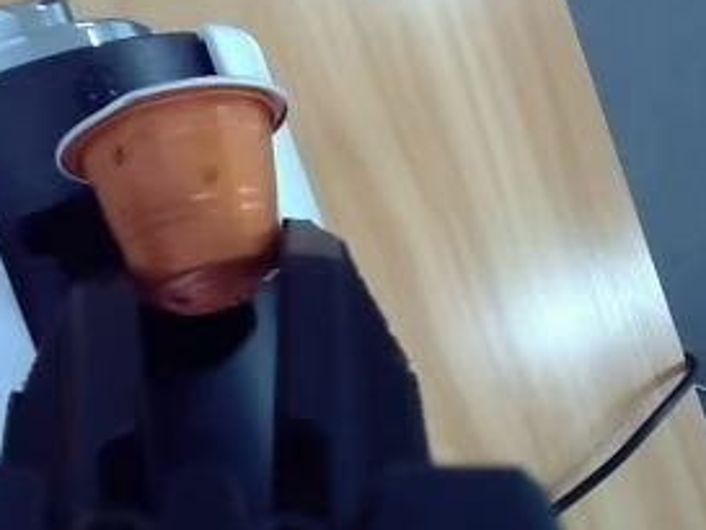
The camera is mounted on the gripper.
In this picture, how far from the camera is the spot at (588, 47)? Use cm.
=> 159.1 cm
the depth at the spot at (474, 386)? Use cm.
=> 43.1 cm
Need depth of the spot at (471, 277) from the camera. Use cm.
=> 43.7 cm
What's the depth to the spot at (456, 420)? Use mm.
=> 423 mm
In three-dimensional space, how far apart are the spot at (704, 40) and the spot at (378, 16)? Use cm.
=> 153.7 cm
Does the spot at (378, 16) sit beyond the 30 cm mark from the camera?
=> Yes
